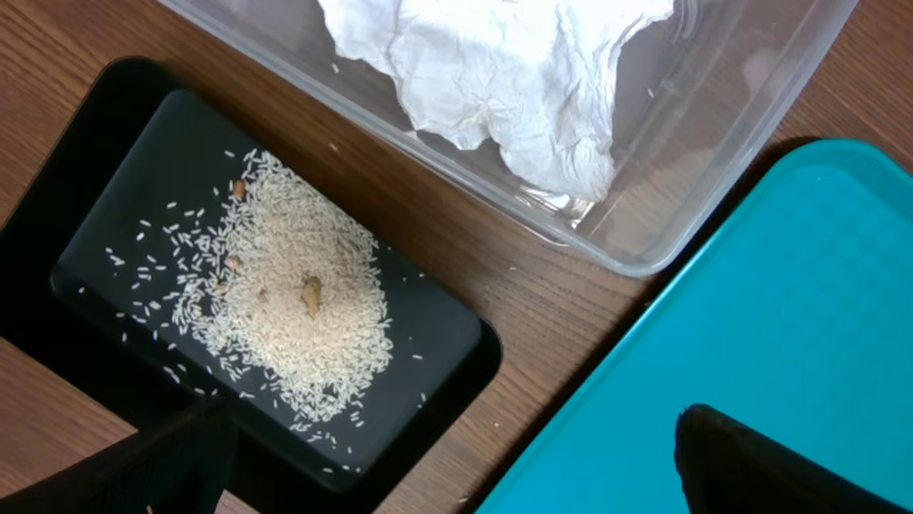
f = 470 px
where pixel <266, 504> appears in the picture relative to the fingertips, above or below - Below.
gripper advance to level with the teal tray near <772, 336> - 184 millimetres.
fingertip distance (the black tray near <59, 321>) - 339 millimetres.
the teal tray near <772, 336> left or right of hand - Right.
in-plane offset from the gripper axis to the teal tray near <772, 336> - Right by 210 millimetres / down by 109 millimetres.
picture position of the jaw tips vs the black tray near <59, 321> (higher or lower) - Lower.
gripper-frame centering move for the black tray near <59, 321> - Left by 267 millimetres / down by 99 millimetres.
